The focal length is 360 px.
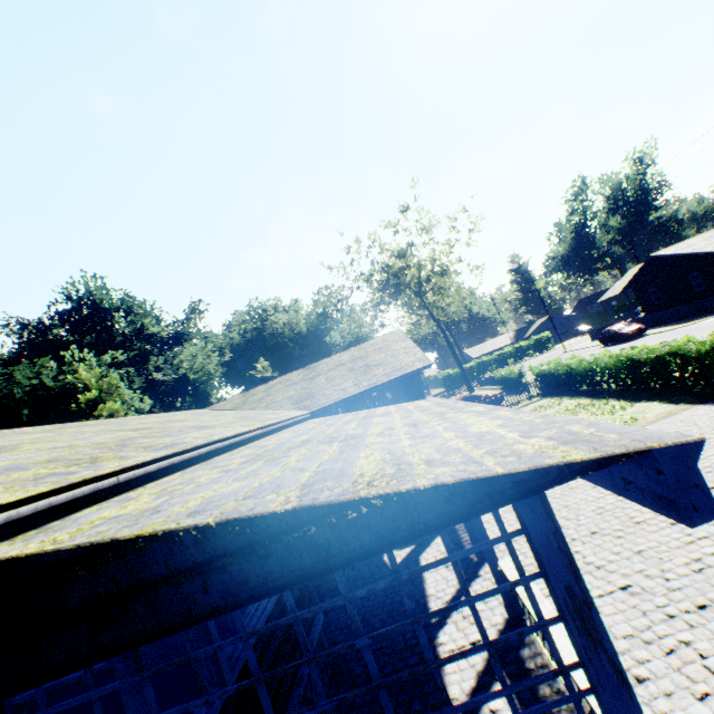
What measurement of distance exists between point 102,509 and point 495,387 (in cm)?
3951

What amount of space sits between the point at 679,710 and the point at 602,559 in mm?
2829

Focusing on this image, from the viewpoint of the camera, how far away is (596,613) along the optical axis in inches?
84.1

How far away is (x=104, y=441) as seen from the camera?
5.50m

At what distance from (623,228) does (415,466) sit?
89333 mm

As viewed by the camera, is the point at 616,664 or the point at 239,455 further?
the point at 239,455

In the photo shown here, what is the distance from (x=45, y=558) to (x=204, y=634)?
2586 millimetres

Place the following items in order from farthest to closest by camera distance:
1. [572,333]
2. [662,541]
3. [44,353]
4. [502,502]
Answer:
[572,333]
[44,353]
[662,541]
[502,502]

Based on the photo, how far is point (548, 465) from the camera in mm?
1759

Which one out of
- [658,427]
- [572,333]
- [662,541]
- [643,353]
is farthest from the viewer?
[572,333]

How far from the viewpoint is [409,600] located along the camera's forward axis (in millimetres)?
2287

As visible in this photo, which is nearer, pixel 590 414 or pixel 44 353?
pixel 590 414

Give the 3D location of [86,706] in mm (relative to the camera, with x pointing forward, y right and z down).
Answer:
(6410, -4858, 6280)

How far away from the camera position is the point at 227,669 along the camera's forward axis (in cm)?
377

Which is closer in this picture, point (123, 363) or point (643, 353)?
point (643, 353)

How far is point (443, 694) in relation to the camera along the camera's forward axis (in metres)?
2.22

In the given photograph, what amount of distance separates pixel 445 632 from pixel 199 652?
5.40 meters

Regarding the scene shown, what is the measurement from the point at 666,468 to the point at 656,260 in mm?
44886

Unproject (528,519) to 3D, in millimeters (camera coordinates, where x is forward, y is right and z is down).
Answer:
(2215, 1062, 1007)

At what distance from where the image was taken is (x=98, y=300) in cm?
4309

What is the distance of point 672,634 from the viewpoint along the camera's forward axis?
4570 mm

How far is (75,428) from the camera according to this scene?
839 cm

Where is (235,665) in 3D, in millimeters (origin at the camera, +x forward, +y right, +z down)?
(3992, -1354, 3449)
